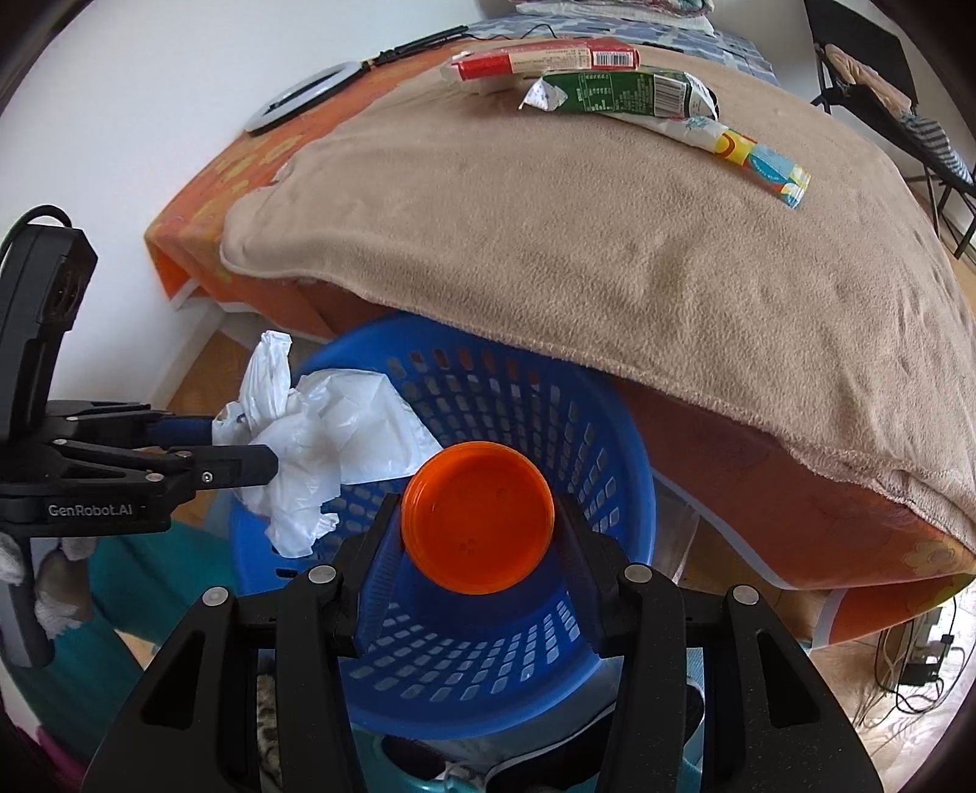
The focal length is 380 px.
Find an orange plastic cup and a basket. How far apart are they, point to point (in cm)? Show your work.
Orange plastic cup: pixel (479, 513), depth ≈ 11.0 cm
Basket: pixel (455, 665), depth ≈ 22.5 cm
Gap across the image ≈ 15.7 cm
Depth gap = 22.5 − 11.0 = 11.5 cm
Total distance = √(gap across the image² + depth gap²) = √(15.7² + 11.5²) = 19.5 cm
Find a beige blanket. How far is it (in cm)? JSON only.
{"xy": [611, 246], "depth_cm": 15.4}
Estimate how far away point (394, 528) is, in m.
0.10
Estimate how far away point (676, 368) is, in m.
0.13
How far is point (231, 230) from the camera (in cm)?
23.6
